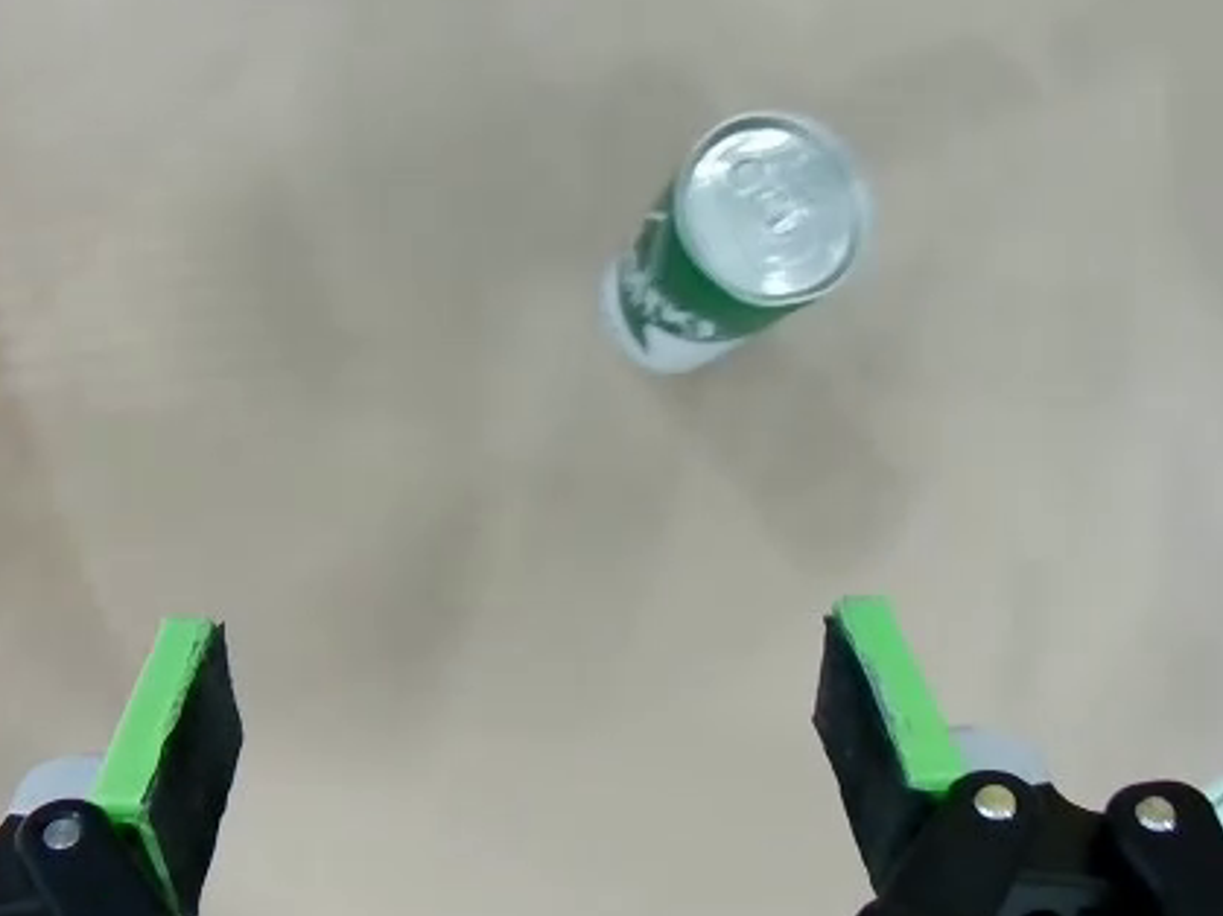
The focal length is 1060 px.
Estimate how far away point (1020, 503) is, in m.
0.398
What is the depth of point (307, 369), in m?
0.386
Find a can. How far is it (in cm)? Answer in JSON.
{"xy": [757, 226], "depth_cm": 26.8}
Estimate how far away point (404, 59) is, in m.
0.402
